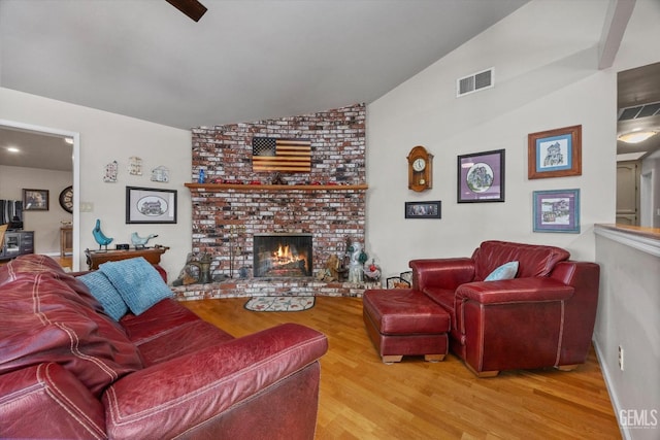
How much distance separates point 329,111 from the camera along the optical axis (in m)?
3.96

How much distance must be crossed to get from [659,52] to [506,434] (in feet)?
10.2

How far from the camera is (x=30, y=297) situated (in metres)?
0.84

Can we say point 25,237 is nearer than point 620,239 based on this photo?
No

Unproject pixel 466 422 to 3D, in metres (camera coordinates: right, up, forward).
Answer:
(0.75, -1.12, 1.40)

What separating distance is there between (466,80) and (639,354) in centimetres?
292

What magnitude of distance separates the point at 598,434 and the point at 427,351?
92 centimetres

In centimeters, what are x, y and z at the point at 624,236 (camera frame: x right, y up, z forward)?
(165, -9, 143)

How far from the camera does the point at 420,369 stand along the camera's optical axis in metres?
1.89

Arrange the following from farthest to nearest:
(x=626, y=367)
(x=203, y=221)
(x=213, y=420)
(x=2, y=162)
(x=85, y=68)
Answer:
(x=2, y=162), (x=203, y=221), (x=85, y=68), (x=626, y=367), (x=213, y=420)

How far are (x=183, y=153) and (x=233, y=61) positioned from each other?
1794 millimetres

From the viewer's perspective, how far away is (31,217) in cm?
639

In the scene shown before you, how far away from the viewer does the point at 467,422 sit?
1.40 metres

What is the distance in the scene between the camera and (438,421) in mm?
1412

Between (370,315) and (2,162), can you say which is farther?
(2,162)

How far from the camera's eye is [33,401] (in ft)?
1.56

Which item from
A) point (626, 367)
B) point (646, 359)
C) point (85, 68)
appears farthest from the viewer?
point (85, 68)

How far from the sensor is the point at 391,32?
2.62m

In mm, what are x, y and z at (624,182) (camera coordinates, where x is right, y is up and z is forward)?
(5958, 751, 5156)

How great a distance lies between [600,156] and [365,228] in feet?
8.46

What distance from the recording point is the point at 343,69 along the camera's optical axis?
305cm

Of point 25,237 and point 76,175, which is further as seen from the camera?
point 25,237

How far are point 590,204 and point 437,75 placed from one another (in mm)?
2179
